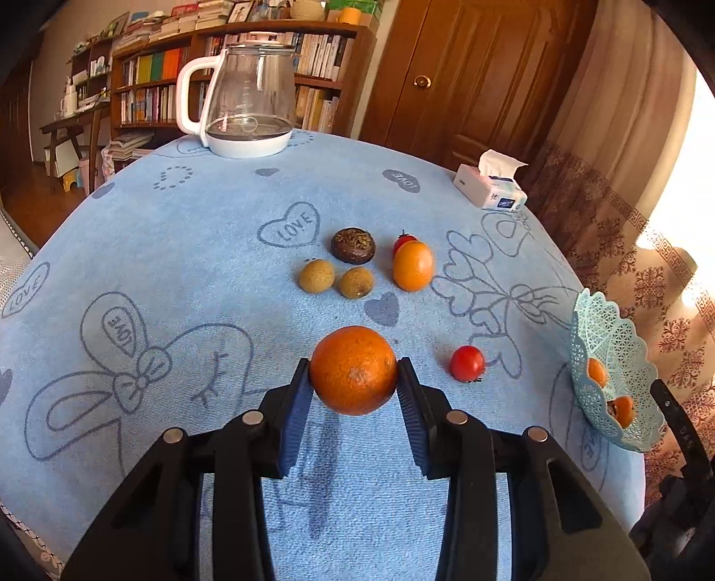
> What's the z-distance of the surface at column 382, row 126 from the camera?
The z-distance from the camera to the surface at column 382, row 126 is 1.100 m.
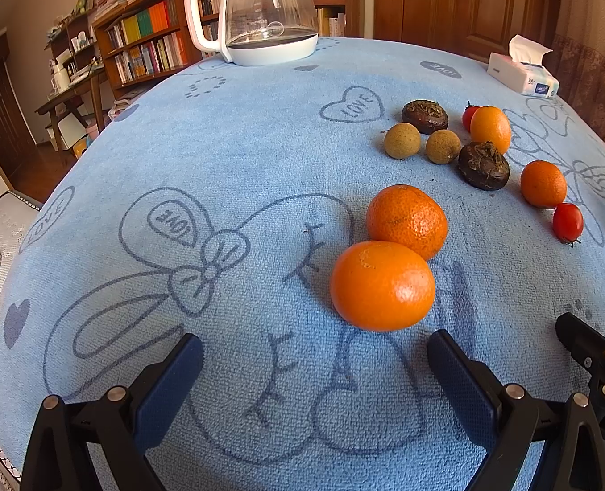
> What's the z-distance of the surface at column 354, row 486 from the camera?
The z-distance from the camera to the surface at column 354, row 486 is 0.070 m.
